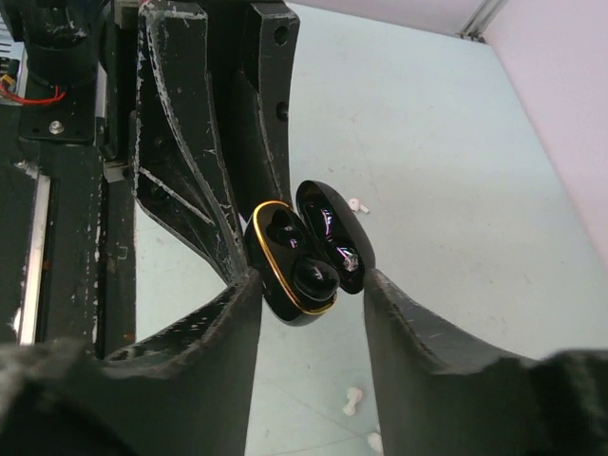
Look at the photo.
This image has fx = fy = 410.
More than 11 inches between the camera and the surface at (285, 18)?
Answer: no
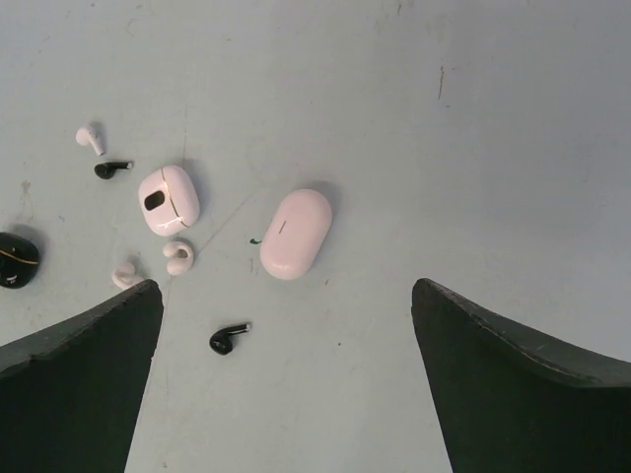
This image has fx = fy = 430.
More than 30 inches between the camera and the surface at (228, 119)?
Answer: no
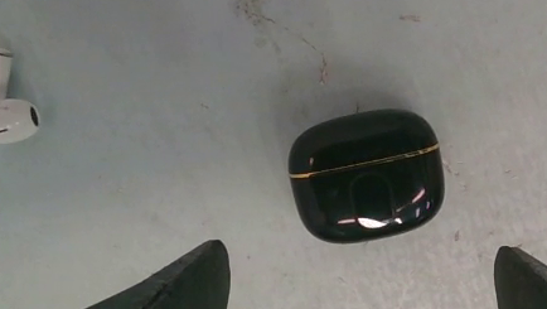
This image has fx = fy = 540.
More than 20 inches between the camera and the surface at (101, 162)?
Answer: no
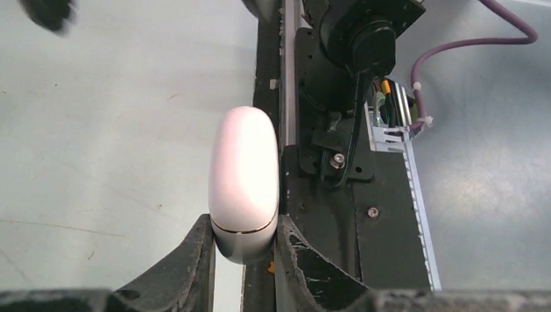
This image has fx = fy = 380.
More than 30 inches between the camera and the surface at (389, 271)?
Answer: no
